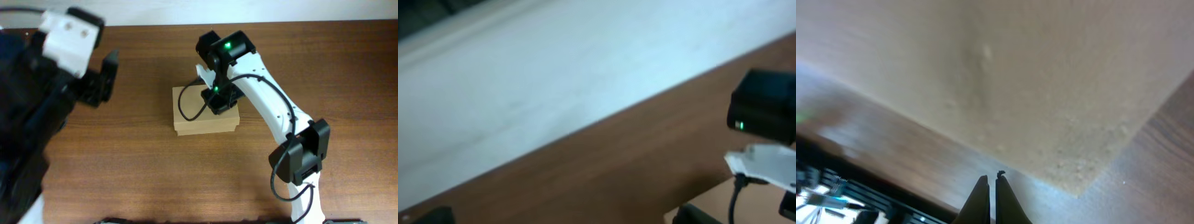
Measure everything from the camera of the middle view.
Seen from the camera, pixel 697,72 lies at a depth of 815 millimeters.
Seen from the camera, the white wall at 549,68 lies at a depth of 634 millimeters.
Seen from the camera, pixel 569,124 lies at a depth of 771 millimeters.
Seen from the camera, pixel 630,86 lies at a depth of 759 millimeters.
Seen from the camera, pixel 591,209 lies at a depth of 648 millimeters.
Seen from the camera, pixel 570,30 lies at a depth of 593 millimeters.
